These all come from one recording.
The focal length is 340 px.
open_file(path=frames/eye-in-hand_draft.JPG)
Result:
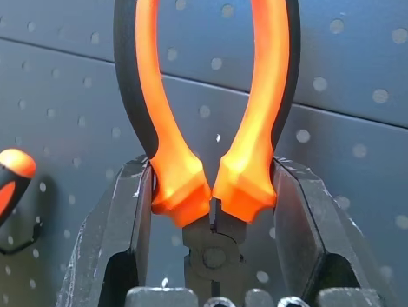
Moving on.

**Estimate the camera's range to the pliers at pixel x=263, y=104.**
119 millimeters

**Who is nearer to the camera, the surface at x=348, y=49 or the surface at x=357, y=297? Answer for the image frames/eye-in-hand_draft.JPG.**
The surface at x=357, y=297

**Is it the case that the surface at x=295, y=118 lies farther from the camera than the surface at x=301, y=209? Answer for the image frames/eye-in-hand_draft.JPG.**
Yes

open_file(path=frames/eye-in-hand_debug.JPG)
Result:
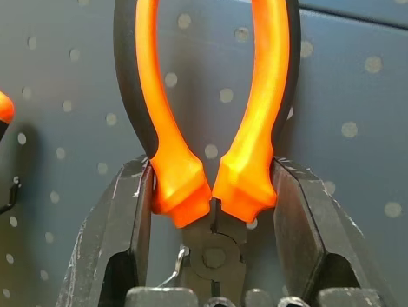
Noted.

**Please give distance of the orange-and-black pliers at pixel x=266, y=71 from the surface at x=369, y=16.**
45 millimeters

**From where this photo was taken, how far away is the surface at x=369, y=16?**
124 millimeters

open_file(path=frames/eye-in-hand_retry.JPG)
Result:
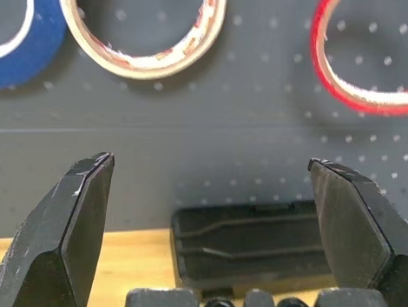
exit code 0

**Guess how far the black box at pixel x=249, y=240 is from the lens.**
306 millimeters

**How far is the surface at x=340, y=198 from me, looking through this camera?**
107 millimeters

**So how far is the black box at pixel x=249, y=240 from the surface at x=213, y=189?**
55 millimeters

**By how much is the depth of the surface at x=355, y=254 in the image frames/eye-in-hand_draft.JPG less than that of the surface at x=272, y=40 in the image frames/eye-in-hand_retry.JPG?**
144 millimeters

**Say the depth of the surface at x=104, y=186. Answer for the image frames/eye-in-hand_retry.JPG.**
107 millimeters

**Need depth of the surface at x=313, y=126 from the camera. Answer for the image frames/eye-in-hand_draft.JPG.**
160 millimeters

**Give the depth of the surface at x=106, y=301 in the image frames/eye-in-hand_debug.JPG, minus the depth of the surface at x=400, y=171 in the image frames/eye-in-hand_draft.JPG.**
-71 millimeters

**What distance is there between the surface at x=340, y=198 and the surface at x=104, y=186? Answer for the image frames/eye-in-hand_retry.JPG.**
73 millimeters

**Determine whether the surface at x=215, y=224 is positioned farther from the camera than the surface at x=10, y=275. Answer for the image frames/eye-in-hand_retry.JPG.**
Yes

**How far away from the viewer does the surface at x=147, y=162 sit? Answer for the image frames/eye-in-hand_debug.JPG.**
124 millimeters

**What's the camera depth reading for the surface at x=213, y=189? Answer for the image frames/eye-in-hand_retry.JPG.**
317 millimeters

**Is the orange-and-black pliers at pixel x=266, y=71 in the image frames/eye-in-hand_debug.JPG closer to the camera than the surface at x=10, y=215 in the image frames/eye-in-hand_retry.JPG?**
Yes

